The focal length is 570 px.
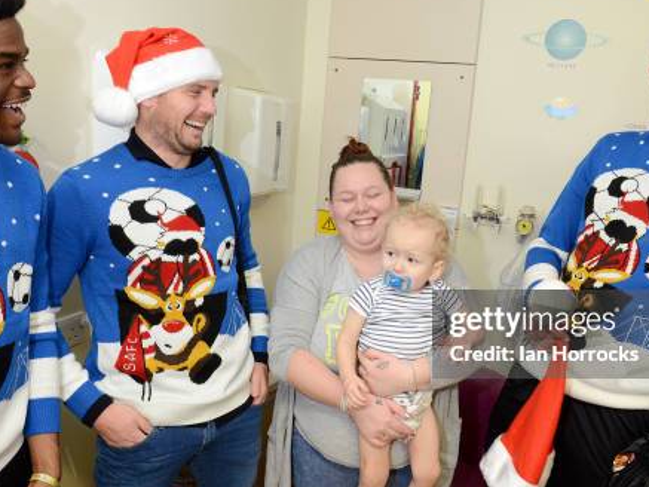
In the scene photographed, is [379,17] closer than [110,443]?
No

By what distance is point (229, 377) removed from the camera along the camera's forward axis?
1.63 metres

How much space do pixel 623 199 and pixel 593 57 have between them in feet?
3.98

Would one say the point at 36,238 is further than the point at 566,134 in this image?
No

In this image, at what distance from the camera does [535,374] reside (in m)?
1.52

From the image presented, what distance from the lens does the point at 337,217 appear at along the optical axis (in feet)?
5.74

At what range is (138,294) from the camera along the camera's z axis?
1.48m

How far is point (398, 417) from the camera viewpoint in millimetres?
1538

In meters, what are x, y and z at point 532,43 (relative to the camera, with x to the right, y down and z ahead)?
(0.95, -0.91, 2.52)

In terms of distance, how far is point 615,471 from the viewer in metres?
1.34

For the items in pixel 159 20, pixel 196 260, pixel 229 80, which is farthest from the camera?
pixel 229 80

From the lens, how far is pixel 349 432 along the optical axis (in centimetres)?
163

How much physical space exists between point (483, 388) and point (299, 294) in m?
0.95

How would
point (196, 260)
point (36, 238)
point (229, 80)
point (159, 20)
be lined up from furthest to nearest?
point (229, 80)
point (159, 20)
point (196, 260)
point (36, 238)

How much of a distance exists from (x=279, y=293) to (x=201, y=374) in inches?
13.9

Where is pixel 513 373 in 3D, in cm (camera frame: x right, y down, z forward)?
(56, 39, 166)

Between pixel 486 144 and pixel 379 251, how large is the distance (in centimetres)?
119

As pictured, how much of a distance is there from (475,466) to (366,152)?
1.32 metres

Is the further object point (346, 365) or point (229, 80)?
point (229, 80)

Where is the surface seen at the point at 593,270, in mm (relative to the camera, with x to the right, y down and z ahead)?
(727, 74, 1500)

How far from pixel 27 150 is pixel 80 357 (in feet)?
2.31

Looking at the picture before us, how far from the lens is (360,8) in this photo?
2848mm

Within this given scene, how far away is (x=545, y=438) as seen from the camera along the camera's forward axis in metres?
1.36
